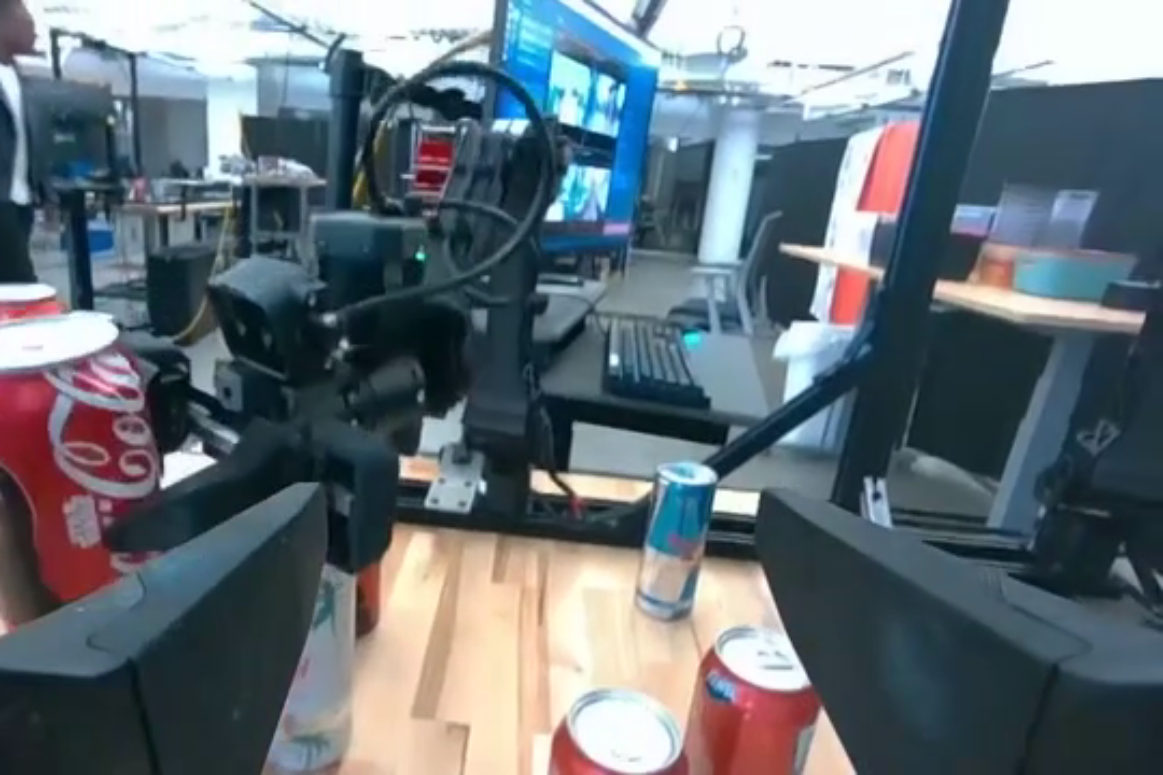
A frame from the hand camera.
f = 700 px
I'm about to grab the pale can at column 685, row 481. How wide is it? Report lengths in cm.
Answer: I'd say 4.7 cm.
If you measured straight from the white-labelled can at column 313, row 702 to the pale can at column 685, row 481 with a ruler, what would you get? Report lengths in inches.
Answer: I'd say 13.5 in.
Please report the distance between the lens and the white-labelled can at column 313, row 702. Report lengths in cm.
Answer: 41.6 cm from the camera.
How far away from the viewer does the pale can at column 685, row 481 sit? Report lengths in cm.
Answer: Maybe 59.0 cm.
